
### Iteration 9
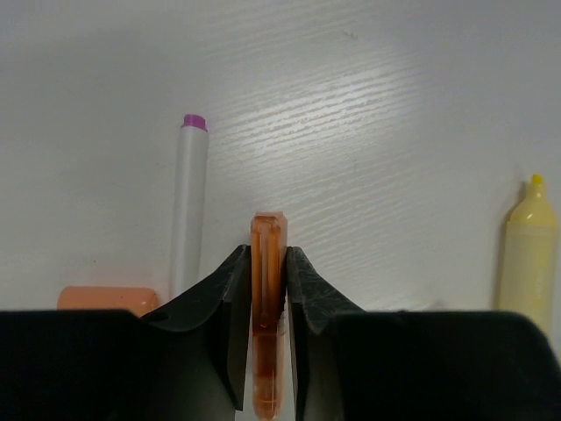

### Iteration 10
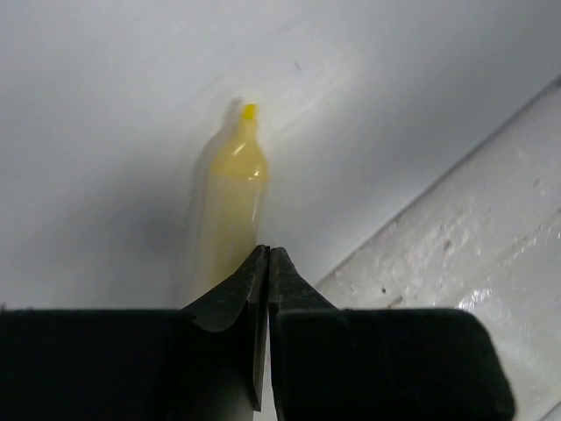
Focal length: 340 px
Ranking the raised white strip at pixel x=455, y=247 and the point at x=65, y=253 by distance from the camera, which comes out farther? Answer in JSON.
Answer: {"result": "raised white strip at pixel x=455, y=247"}
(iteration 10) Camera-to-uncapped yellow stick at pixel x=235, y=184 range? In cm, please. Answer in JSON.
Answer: {"result_cm": 13.7}
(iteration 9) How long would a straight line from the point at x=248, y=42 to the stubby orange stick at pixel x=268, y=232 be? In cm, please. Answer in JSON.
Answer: {"result_cm": 10.1}
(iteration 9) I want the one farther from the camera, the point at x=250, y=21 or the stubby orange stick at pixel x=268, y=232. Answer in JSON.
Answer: {"result": "point at x=250, y=21"}
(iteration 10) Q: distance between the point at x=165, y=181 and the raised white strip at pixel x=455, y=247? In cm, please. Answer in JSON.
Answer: {"result_cm": 17.4}
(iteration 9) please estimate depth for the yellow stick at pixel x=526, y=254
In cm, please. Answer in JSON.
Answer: {"result_cm": 16.3}
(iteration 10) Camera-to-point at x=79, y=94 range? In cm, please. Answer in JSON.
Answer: {"result_cm": 10.9}
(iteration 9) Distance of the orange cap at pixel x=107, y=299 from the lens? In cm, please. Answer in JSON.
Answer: {"result_cm": 14.6}
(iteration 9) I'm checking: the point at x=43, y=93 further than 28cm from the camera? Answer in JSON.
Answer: {"result": false}
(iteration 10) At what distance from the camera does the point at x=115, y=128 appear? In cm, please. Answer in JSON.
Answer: {"result_cm": 11.7}
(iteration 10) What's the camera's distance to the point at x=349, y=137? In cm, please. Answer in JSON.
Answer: {"result_cm": 15.3}
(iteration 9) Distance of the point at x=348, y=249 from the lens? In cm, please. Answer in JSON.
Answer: {"result_cm": 16.7}
